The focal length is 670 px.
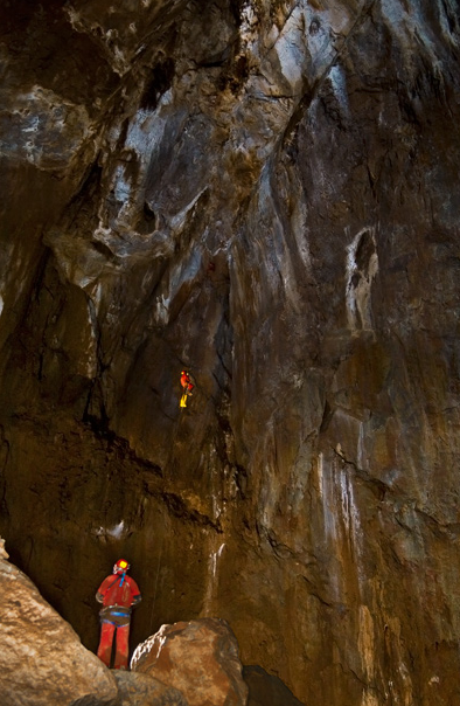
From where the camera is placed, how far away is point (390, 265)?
24.8 feet

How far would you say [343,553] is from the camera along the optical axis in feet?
24.8

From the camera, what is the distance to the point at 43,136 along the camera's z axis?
7.00 m

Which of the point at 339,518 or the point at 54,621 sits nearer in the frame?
the point at 54,621

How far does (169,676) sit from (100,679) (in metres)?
1.53

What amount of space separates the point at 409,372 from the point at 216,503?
9.69 ft

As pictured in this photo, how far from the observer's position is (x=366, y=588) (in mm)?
7340

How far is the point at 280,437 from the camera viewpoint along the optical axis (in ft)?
26.9

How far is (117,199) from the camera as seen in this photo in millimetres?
7864

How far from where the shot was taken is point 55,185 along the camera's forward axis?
749cm

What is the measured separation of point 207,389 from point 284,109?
12.2 feet

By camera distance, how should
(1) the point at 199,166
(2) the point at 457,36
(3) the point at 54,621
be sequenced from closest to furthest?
(3) the point at 54,621, (2) the point at 457,36, (1) the point at 199,166

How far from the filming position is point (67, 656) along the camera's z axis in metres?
4.79

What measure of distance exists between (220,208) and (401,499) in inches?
161

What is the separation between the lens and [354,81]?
7461mm

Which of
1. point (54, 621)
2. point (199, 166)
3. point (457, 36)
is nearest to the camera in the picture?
point (54, 621)

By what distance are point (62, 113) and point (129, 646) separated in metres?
5.94

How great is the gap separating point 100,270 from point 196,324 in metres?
1.47

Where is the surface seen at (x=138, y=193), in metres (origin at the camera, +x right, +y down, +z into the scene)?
(-1.11, -1.93, 7.92)

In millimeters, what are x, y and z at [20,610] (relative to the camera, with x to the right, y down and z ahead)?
(-1503, 1839, 4861)

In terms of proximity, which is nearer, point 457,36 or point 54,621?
point 54,621

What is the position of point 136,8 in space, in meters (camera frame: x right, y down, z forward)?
(-0.95, -3.48, 6.51)
